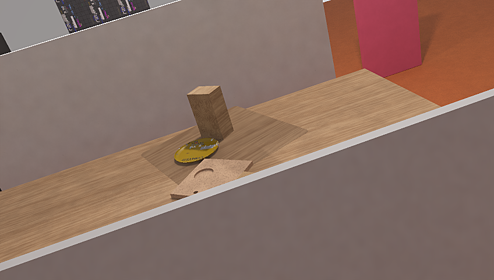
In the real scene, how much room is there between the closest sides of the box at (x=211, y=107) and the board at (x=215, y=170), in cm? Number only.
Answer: 12
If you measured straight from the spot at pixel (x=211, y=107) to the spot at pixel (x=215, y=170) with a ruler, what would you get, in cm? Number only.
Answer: 21
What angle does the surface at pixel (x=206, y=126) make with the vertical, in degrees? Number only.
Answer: 0
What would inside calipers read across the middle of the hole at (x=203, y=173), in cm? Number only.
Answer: 5
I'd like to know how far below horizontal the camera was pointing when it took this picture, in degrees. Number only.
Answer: 26
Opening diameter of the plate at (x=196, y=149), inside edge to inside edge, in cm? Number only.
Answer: 13
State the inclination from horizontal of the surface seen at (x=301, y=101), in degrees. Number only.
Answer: 0
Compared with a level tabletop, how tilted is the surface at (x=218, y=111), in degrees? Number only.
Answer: 90
